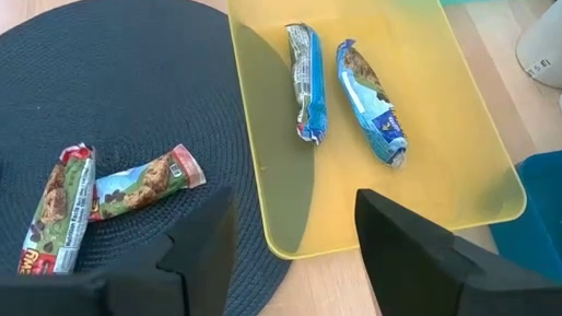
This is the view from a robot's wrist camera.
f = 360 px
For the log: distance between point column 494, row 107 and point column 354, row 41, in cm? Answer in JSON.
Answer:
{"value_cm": 15.4}
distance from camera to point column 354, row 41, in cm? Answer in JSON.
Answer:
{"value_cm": 34.5}
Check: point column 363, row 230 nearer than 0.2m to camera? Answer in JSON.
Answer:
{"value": true}
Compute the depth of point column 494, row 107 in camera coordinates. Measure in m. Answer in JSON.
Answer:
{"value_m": 0.354}
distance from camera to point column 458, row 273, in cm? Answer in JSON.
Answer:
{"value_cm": 6.2}
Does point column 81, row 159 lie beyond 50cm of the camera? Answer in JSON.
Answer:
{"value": false}
